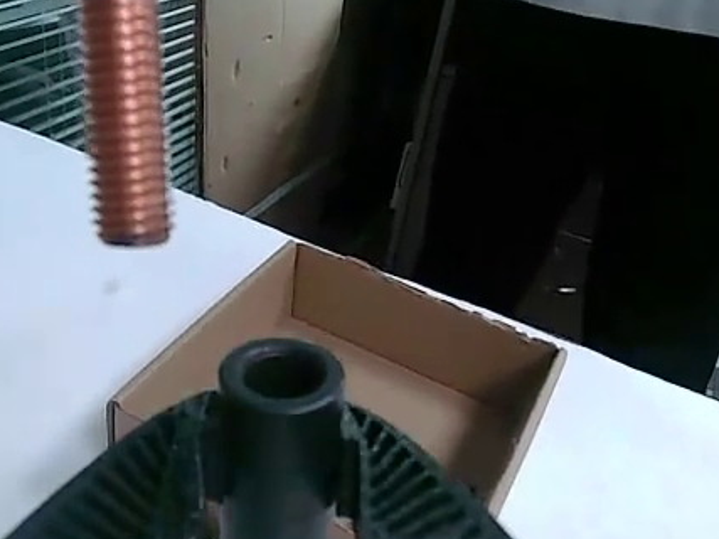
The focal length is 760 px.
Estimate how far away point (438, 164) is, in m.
1.010
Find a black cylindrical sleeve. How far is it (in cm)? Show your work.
Position in the image: (283, 475)
Edge pixels: (224, 459), (341, 462)
Size in pixels = √((341 - 224)² + (462 - 459)²) = 117 px
Actual size ≈ 2.0 cm
Depth = focal length · actual size / size in pixels = 760 · 2.0 / 117 = 13.0 cm
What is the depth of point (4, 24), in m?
0.913
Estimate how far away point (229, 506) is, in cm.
13.4
